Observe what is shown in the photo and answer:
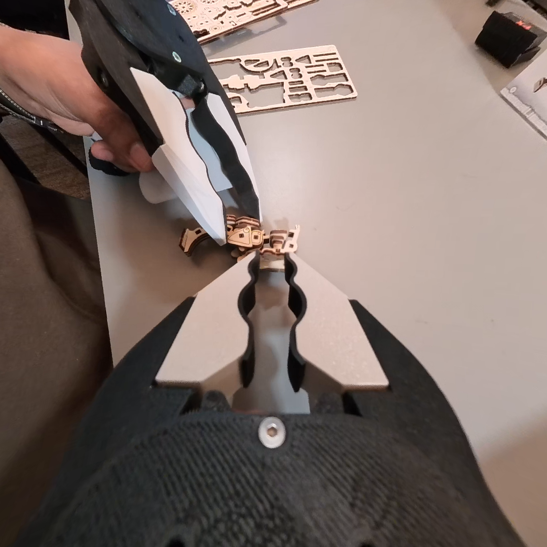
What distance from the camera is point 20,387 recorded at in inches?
5.35

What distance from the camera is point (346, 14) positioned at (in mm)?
299

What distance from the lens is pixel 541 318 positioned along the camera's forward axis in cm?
17.2

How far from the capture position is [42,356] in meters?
0.147

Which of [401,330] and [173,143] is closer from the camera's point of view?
[173,143]

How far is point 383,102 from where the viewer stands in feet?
0.810

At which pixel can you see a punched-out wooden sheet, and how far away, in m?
[296, 80], 0.254 m

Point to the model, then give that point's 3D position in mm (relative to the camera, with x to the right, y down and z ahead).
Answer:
[245,236], at (-20, -26, 162)

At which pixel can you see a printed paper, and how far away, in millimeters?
(530, 94), 233 millimeters

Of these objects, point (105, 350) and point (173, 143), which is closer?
point (173, 143)

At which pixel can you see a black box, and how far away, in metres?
(509, 44), 0.255 metres

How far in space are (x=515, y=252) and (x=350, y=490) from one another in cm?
24.4

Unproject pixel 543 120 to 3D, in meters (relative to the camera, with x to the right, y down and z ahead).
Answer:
(0.269, -0.152, 0.229)

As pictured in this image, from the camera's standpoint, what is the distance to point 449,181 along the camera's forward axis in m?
0.214

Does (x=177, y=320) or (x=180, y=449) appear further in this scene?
(x=177, y=320)

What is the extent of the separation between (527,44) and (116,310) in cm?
48.0

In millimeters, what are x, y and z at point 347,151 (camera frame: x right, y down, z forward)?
(72, -120, 225)

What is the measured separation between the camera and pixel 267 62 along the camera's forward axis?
265 millimetres

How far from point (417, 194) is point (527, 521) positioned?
230mm

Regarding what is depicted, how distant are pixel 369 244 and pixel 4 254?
265mm

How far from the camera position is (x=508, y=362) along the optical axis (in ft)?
0.532
